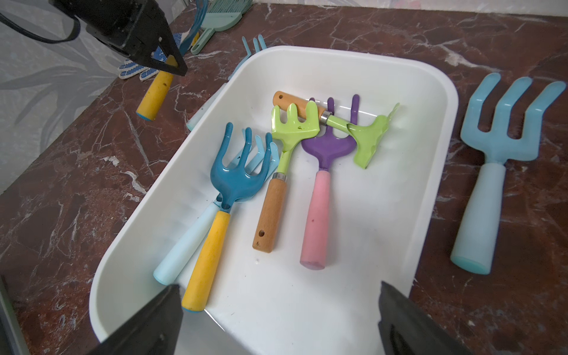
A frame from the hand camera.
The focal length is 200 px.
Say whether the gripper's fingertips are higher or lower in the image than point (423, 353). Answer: higher
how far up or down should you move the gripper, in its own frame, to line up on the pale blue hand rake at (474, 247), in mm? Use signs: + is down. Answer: 38
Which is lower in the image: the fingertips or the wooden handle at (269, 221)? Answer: the fingertips
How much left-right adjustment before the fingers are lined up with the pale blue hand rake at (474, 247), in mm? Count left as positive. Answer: -169
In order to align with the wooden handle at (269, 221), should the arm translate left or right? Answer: left
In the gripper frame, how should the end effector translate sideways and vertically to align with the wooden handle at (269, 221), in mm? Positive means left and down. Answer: [11, 52]
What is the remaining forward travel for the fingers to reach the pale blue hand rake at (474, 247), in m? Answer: 0.068
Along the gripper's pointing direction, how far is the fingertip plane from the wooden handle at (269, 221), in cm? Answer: 11.8
